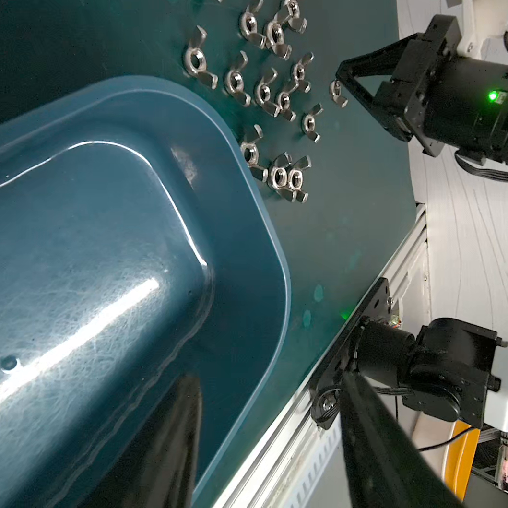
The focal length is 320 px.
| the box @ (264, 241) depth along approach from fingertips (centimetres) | 9.6 |
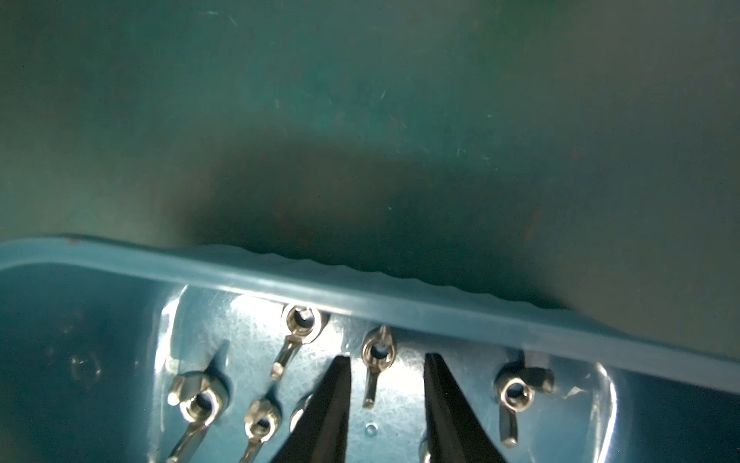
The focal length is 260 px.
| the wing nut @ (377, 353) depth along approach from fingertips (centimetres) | 2.5 |
